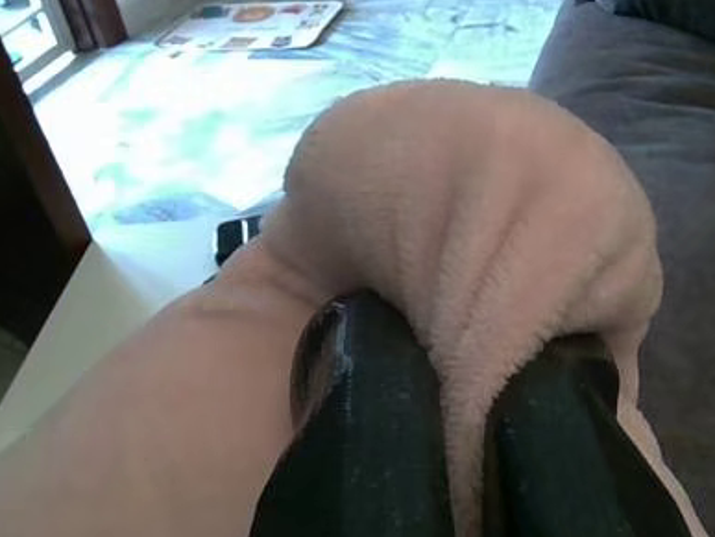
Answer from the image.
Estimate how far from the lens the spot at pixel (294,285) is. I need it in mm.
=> 109 millimetres
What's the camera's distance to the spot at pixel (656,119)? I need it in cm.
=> 51.8 centimetres
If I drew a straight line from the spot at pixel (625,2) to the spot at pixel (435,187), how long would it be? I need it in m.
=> 0.670 metres
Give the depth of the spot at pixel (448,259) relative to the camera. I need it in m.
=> 0.077 metres
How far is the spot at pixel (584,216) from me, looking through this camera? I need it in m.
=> 0.080 metres
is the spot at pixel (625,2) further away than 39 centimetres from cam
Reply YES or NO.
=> YES
